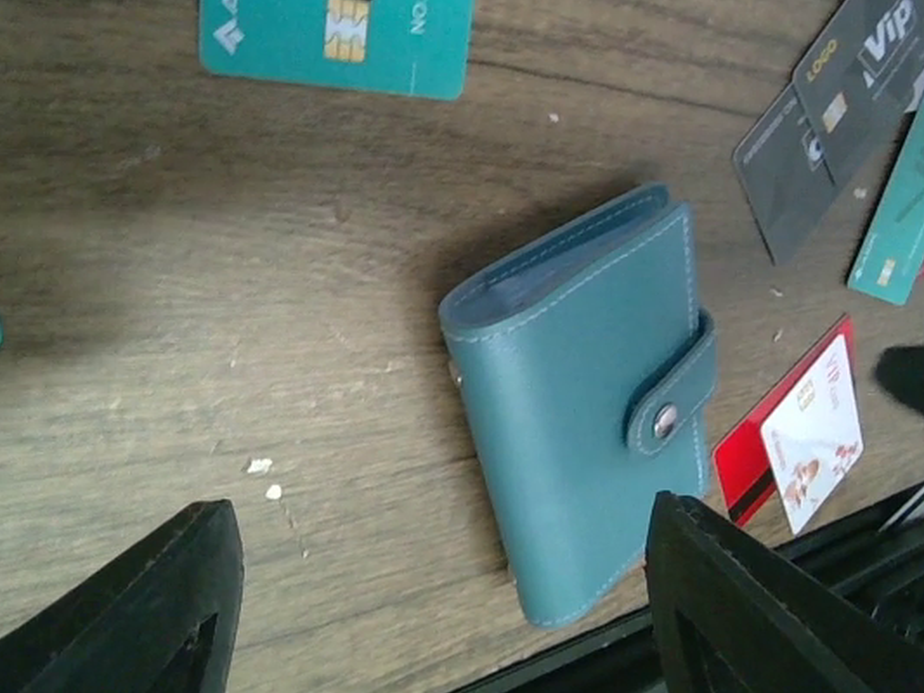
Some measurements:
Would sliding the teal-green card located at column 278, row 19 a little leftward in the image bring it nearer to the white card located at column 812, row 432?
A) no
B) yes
A)
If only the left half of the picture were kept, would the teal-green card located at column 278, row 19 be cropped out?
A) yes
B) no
B)
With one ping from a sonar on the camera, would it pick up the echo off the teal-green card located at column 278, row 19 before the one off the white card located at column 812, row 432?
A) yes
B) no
A)
